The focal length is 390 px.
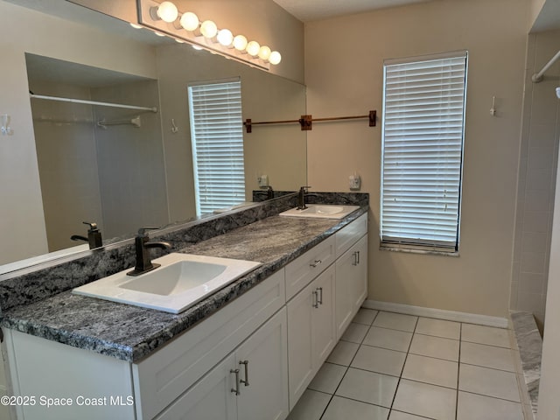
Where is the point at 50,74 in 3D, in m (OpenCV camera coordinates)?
(-0.80, -0.47, 1.34)

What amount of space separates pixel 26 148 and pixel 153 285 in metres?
0.64

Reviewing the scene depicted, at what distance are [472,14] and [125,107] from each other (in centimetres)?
232

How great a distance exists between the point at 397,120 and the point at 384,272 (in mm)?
1192

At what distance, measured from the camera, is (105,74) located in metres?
1.51

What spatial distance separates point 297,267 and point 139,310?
0.85 m

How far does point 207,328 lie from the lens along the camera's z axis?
121 centimetres

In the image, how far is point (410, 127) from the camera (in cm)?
286

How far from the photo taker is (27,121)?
1.27 meters

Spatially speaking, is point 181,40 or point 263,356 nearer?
point 263,356

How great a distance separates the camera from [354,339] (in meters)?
2.72

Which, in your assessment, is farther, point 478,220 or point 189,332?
point 478,220

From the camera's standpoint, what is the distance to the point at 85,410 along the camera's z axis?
1.07 metres

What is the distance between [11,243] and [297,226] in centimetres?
148

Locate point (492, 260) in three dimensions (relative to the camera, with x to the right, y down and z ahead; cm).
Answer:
(152, 36, 277)

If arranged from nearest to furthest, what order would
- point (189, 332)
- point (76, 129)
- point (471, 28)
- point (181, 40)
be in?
point (189, 332)
point (76, 129)
point (181, 40)
point (471, 28)

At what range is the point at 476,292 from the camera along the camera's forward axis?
2.85 meters

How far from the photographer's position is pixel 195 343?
1.15 metres

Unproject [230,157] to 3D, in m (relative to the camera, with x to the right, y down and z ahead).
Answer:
(-0.30, -0.32, 2.38)

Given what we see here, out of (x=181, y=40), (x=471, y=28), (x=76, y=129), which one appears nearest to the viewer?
(x=76, y=129)

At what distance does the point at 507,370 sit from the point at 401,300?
0.90m

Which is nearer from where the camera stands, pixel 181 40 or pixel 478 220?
pixel 181 40

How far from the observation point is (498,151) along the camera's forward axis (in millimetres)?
2635
